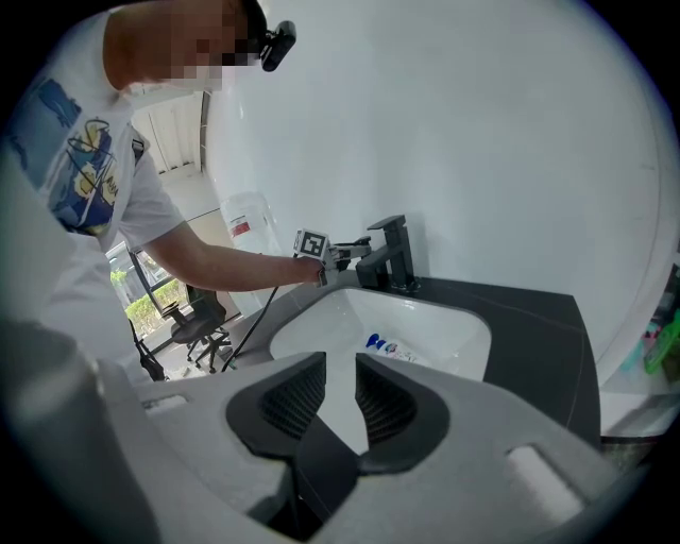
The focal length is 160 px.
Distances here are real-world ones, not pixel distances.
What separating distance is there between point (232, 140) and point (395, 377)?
1.546 meters

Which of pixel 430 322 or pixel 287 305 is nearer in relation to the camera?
pixel 430 322

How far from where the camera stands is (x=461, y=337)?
0.274 m

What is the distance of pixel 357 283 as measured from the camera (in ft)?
1.707

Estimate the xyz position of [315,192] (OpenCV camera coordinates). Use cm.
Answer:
(-9.8, -30.4, 56.7)

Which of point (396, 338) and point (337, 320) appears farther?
point (337, 320)

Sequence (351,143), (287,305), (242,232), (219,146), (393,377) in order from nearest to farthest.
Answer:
(393,377) < (351,143) < (287,305) < (242,232) < (219,146)

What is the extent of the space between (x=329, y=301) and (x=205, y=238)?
2826 mm

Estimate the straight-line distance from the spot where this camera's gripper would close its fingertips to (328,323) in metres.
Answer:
0.381

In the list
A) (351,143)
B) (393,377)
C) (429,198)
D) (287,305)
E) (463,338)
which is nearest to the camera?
(393,377)

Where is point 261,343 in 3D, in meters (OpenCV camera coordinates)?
(-0.206, 0.185, 0.374)

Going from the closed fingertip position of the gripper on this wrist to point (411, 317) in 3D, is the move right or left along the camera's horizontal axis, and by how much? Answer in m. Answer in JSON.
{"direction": "right", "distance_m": 0.180}

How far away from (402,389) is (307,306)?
441mm

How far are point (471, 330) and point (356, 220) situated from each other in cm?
42.8

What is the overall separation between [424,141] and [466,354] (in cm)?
43.6

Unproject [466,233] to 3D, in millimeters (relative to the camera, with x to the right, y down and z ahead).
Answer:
(274, -86, 291)

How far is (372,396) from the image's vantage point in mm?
82

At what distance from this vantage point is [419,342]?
0.356 meters

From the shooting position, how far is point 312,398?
0.277ft

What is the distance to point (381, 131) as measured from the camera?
0.306 meters

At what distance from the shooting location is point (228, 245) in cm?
237.5

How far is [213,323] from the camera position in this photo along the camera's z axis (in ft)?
4.946

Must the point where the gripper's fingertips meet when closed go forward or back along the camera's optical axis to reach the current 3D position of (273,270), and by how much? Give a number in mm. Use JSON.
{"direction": "forward", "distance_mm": 250}

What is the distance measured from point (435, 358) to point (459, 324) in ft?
0.329

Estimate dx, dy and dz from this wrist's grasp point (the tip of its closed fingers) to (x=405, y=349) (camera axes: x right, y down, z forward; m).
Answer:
(0.160, 0.129, 0.240)

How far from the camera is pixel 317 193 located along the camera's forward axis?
56.4 cm

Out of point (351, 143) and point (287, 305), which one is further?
point (287, 305)
